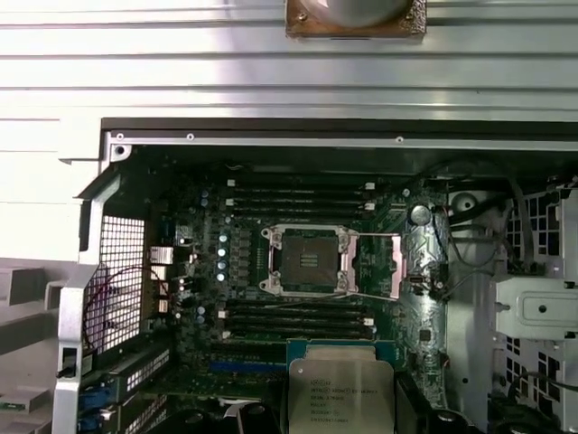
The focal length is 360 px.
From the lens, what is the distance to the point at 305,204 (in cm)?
37.6

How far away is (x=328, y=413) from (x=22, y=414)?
1.432 feet

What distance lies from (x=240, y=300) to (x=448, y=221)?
0.230m

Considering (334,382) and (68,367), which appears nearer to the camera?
(334,382)

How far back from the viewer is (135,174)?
28.0 cm

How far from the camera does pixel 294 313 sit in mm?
372

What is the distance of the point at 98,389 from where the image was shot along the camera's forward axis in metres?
0.263

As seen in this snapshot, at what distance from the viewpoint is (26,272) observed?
1.281 ft

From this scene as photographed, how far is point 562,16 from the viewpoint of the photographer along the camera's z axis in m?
0.389

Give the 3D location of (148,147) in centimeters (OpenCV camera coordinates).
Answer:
(-9.9, -5.2, 25.0)

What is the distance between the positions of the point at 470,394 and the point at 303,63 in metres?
0.403

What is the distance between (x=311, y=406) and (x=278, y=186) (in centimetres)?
26.6

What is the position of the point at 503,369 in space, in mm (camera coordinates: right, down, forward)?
(220, 152, 364)

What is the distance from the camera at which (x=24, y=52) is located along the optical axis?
43.6 centimetres

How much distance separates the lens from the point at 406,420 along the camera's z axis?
0.117m

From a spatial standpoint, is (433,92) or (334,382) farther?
(433,92)

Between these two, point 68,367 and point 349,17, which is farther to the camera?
point 349,17

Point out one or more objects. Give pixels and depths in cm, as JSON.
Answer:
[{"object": "motherboard", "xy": [208, 271], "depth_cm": 38.1}]
